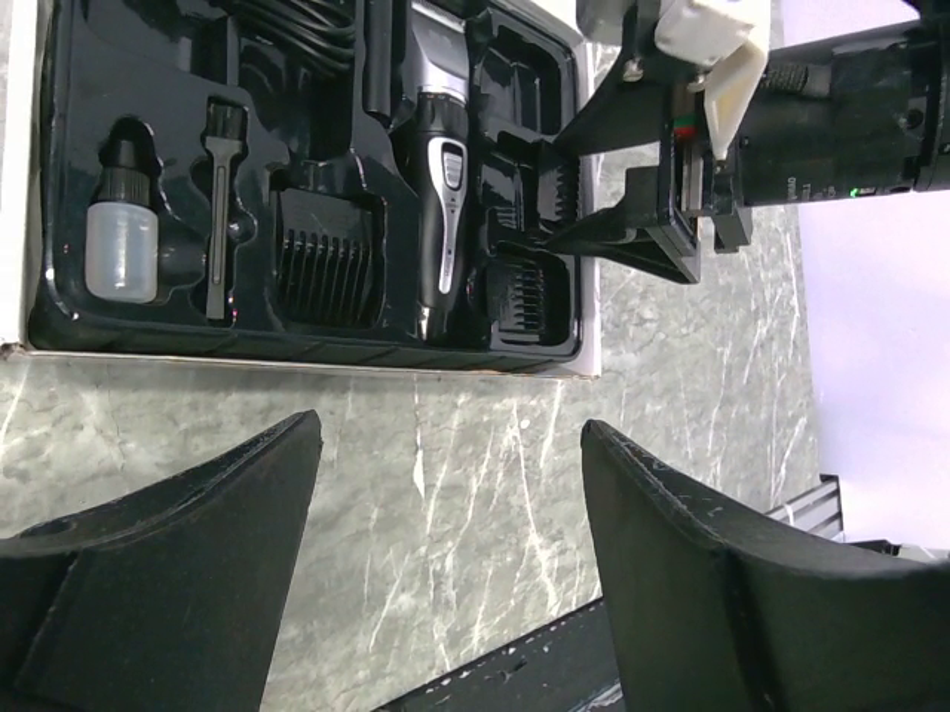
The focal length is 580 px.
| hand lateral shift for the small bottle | 11 cm left |
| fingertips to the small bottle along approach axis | 7 cm |
